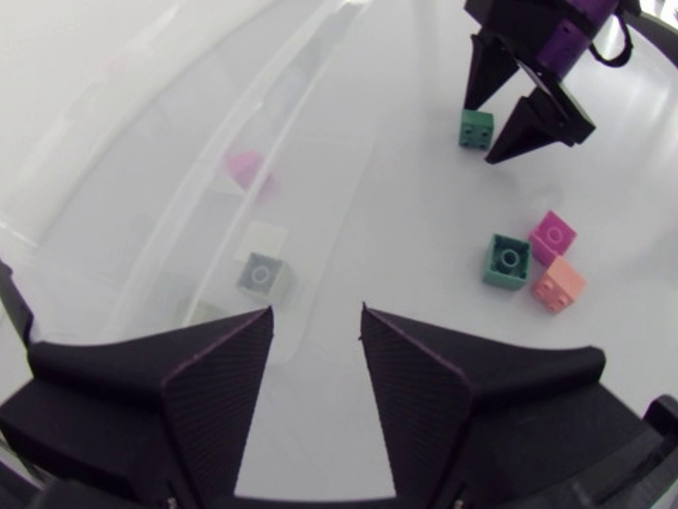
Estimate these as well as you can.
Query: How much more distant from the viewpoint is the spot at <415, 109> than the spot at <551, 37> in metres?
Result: 0.160 metres.
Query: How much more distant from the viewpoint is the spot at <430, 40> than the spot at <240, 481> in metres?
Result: 0.179 metres.
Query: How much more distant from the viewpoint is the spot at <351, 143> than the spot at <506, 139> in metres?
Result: 0.088 metres.
